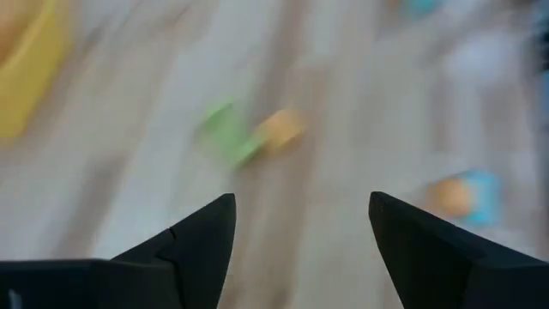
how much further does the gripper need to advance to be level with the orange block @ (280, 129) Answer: 0.16 metres more.
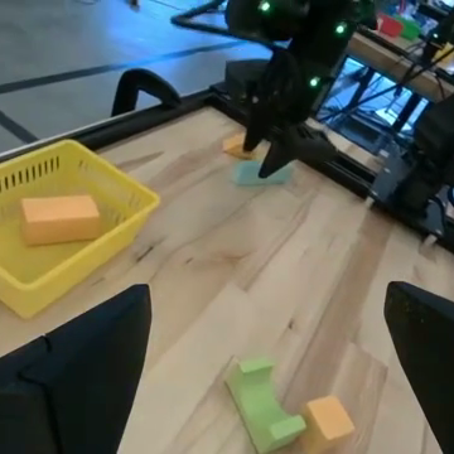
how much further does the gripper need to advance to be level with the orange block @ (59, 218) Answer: 0.23 metres more.
